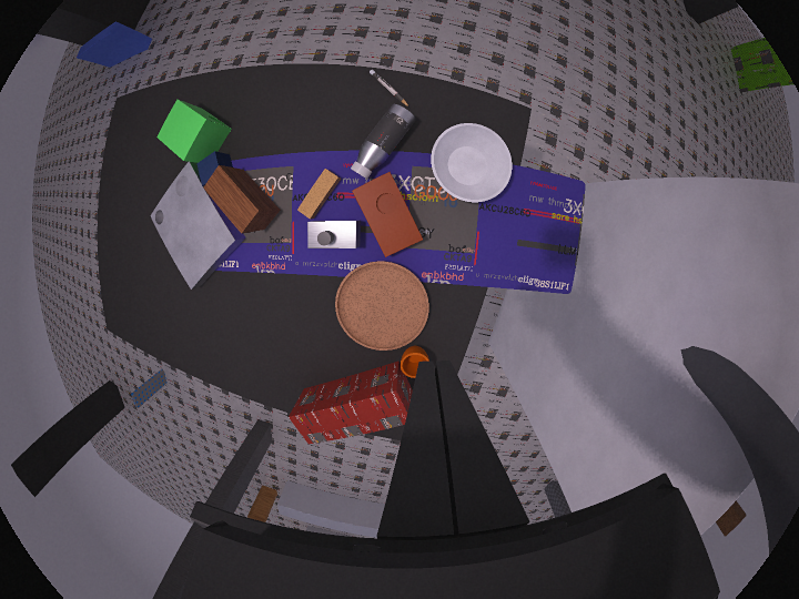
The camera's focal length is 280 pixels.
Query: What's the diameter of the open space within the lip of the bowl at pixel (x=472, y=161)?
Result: About 11 cm.
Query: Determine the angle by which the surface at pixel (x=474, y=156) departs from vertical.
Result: About 89 deg.
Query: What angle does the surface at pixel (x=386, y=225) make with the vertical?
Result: About 90 deg.
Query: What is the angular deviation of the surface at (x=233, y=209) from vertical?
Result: About 90 deg.
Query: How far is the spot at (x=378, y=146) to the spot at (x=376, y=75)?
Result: About 14 cm.
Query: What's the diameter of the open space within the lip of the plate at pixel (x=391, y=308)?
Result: About 14 cm.
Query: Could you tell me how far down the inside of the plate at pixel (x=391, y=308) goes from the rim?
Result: About 1 cm.
